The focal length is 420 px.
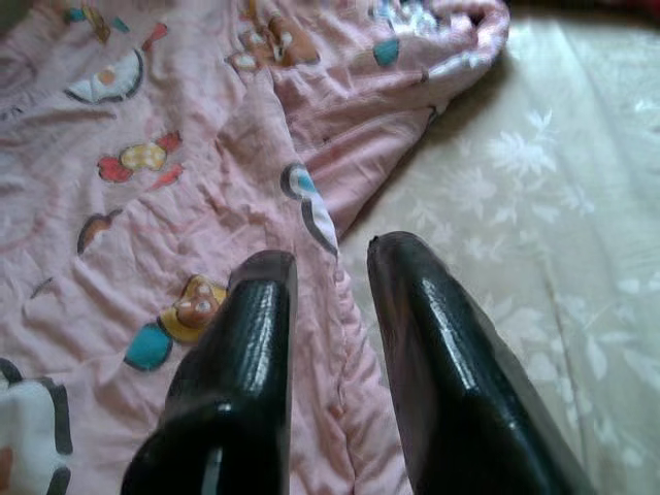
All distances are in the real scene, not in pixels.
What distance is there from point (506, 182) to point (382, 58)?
0.248 m

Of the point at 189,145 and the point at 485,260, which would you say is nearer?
the point at 485,260

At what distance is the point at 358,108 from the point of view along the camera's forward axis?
550 millimetres

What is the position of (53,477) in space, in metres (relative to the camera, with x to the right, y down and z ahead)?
(-0.176, 0.149, 0.268)

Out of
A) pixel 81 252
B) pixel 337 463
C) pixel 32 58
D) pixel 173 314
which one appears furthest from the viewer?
pixel 32 58

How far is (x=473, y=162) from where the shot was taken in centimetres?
56.2

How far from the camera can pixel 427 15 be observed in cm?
82.5

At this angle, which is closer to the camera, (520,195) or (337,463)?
(337,463)

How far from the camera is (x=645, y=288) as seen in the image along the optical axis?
1.365ft

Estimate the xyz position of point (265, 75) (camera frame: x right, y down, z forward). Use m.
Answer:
(-0.082, -0.227, 0.552)

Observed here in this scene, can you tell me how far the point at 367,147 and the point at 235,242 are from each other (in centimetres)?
22.0

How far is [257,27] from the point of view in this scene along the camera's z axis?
82.3 cm

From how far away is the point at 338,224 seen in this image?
469mm

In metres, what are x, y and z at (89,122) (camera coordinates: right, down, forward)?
(-0.346, -0.180, 0.602)

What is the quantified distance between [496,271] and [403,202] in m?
0.140

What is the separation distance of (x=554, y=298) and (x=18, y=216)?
60.4 centimetres

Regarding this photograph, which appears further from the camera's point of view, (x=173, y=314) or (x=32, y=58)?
(x=32, y=58)

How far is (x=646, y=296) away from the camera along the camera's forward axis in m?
0.409

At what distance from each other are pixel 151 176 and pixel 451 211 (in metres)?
0.375

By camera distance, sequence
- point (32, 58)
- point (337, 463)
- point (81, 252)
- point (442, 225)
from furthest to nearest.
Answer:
point (32, 58), point (442, 225), point (81, 252), point (337, 463)

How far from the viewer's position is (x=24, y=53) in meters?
0.710

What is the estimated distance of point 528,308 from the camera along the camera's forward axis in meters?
0.407

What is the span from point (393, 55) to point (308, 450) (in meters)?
0.521
